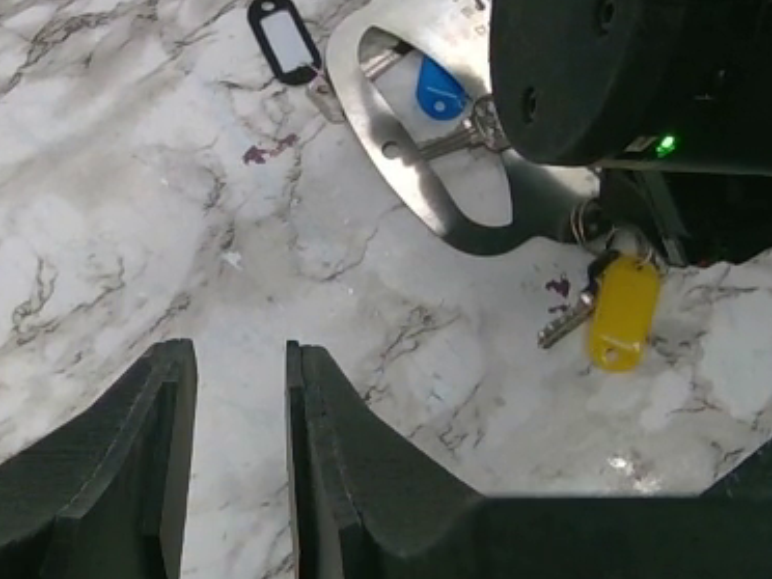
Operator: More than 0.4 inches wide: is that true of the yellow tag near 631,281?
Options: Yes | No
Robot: Yes
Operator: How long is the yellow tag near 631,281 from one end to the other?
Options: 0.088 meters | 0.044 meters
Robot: 0.044 meters
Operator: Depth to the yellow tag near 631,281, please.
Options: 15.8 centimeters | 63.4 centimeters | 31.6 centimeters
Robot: 31.6 centimeters
